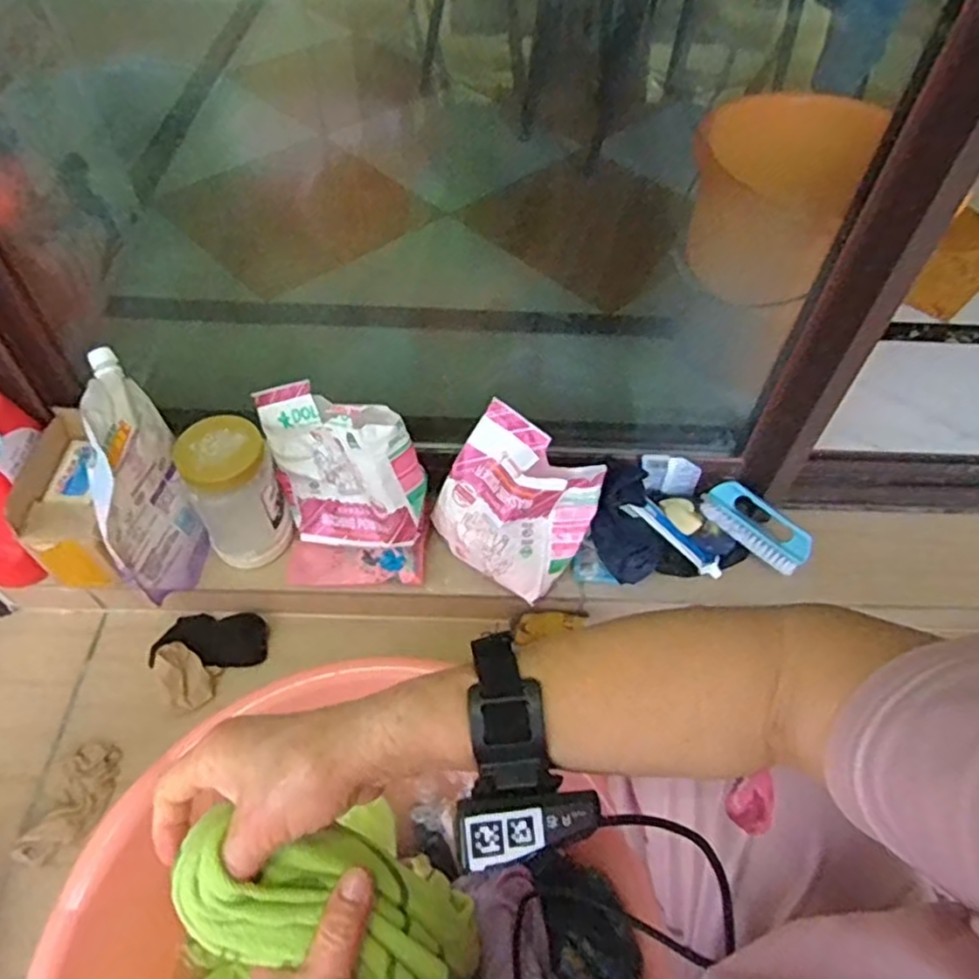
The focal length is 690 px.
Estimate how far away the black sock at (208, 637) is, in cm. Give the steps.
Edge pixels: (152, 644), (269, 641)
True span ≈ 14.0 cm
Span in the image = √((269 - 152)² + (644 - 641)²) = 117 px
Depth = focal length · true span / span in the image = 690 · 14.0 / 117 = 82.6 cm
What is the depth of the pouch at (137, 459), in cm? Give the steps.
Edge pixels: (93, 350), (174, 592)
True span ≈ 28.0 cm
Span in the image = √((174 - 93)² + (592 - 350)²) = 255 px
Depth = focal length · true span / span in the image = 690 · 28.0 / 255 = 75.8 cm
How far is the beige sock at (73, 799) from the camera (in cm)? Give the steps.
Edge pixels: (111, 742), (36, 866)
True span ≈ 15.4 cm
Span in the image = √((111 - 36)² + (866 - 742)²) = 145 px
Depth = focal length · true span / span in the image = 690 · 15.4 / 145 = 73.3 cm
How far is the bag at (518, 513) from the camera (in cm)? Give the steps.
Edge pixels: (547, 435), (465, 565)
True span ≈ 18.0 cm
Span in the image = √((547 - 465)² + (565 - 435)²) = 154 px
Depth = focal length · true span / span in the image = 690 · 18.0 / 154 = 80.6 cm
